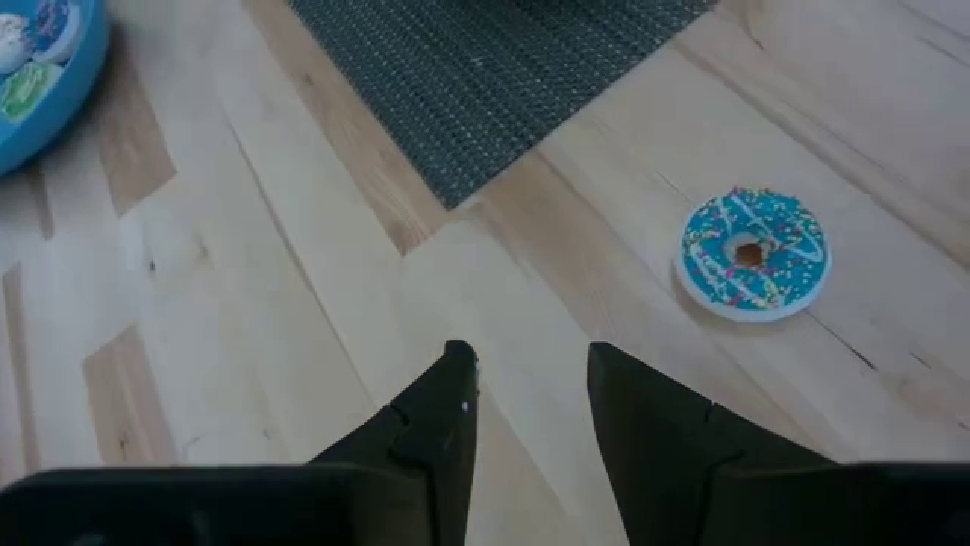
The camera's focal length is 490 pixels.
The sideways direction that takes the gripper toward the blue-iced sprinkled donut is right.
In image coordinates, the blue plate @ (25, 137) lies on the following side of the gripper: left.
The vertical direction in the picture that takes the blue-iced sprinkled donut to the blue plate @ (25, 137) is up.
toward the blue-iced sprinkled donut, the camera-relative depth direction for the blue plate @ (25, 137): closer
